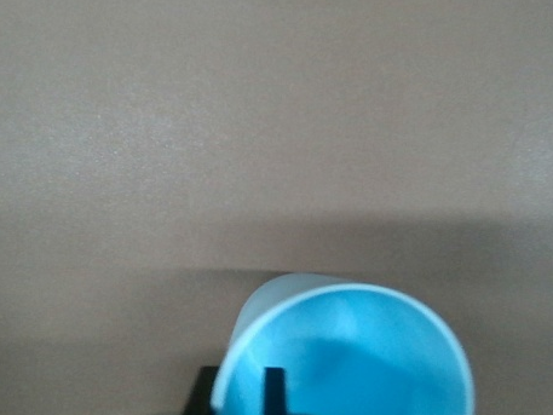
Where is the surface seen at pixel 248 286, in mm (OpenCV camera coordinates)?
(-13, 37, 217)

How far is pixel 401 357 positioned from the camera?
172 millimetres

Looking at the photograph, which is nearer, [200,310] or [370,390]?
[370,390]

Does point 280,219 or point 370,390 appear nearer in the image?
point 370,390

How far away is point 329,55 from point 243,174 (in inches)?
2.59

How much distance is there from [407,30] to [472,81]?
3.7cm

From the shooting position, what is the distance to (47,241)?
21.6cm

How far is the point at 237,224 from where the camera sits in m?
0.216

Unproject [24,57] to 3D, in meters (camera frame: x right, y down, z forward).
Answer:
(-0.114, -0.068, 0.214)

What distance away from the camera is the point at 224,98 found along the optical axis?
21.4 cm

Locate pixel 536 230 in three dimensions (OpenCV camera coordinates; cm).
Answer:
(12.0, 1.1, 21.6)

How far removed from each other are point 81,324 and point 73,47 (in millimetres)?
127

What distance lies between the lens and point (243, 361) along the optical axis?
0.653ft

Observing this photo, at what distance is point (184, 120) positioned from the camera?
215mm

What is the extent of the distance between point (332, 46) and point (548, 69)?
0.098 m

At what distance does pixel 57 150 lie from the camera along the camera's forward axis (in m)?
0.215

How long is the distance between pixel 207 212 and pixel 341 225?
6.2cm

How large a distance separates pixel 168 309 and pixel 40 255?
6.5cm

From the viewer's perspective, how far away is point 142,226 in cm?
21.6

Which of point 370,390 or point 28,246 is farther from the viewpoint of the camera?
point 28,246

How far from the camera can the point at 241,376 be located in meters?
0.179
